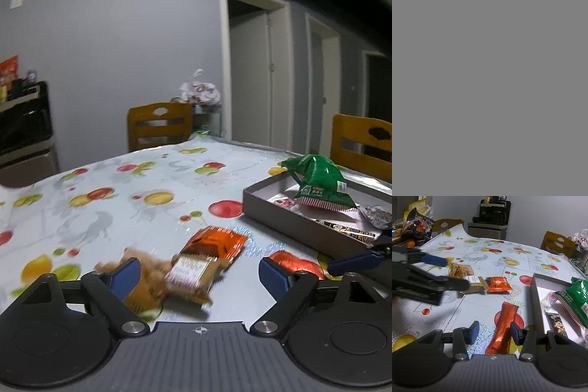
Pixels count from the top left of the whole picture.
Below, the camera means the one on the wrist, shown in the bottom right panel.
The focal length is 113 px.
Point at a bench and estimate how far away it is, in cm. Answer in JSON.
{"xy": [485, 264], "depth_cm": 37.5}
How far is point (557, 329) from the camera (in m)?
0.171
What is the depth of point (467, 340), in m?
0.095
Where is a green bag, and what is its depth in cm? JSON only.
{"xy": [580, 298], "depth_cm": 17.9}
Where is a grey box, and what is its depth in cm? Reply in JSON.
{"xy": [535, 292], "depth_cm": 22.3}
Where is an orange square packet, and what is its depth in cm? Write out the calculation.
Pixel: (498, 284)
Opposite edges: (488, 285), (508, 283)
Apparent span = √((508 - 488)² + (285 - 283)²) = 20 px
Real span ≈ 4.8 cm
Distance from the camera = focal length · real span / apparent span = 113 · 4.8 / 20 = 27.1 cm
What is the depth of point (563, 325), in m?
0.179
